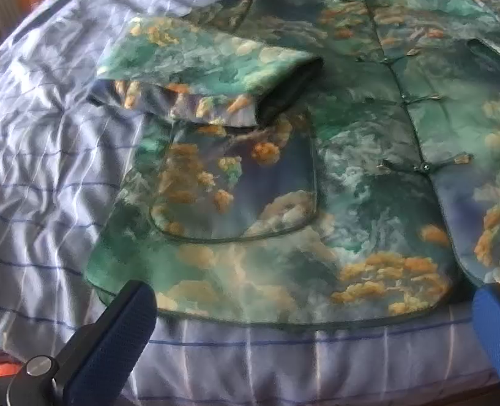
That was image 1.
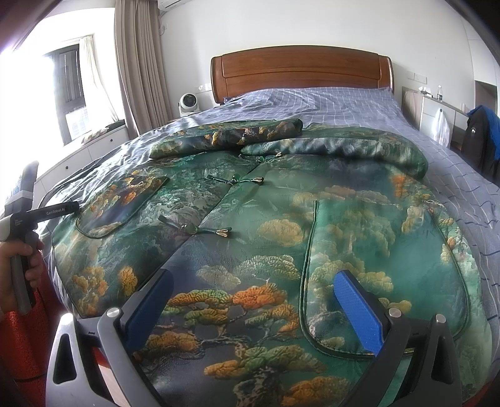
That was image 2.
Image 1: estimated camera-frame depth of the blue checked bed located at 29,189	40 cm
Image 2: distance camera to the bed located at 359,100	114 cm
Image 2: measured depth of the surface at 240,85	160 cm
